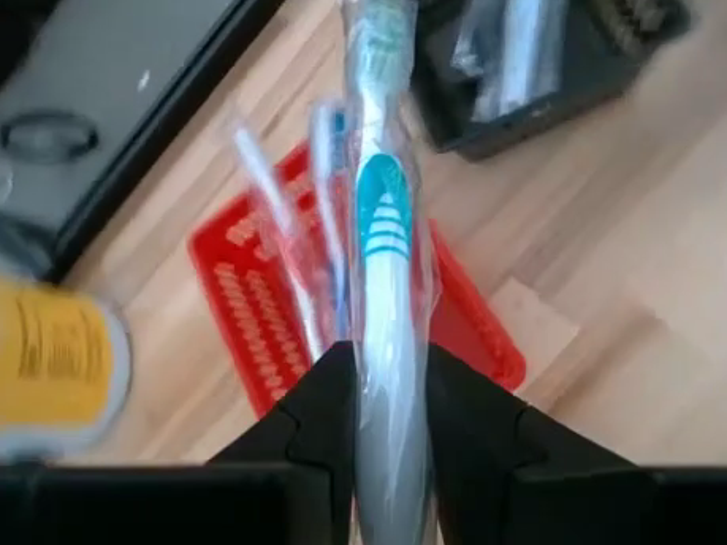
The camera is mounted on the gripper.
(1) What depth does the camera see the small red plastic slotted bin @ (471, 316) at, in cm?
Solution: 23.8 cm
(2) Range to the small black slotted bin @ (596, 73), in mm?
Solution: 240 mm
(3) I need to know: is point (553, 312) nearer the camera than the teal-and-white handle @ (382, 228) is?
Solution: nope
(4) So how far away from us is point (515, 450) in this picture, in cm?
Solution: 6.2 cm
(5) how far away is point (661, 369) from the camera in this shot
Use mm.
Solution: 232 mm
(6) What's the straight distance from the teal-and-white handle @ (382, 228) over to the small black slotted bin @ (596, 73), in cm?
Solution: 18.5 cm
